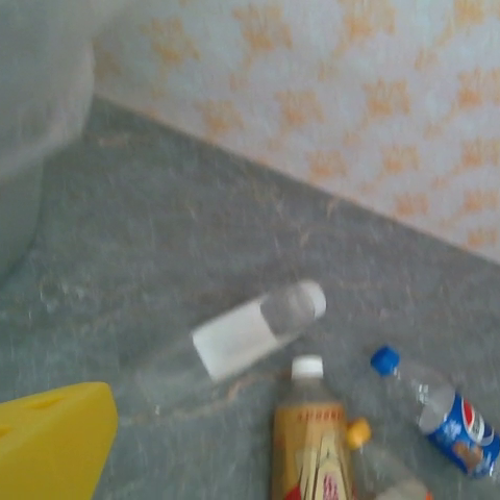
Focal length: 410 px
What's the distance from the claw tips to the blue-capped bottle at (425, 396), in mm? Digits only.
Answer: 391
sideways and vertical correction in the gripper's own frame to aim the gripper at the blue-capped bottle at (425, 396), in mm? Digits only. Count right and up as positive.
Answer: 117, -264
